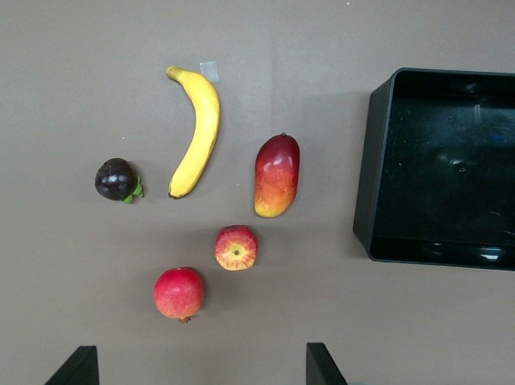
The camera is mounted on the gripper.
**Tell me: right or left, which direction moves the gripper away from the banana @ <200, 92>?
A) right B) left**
A

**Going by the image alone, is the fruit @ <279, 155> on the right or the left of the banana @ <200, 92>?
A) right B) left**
A

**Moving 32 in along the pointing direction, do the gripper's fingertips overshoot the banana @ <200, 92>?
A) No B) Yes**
B

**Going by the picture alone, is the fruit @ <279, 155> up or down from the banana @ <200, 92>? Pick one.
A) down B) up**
A

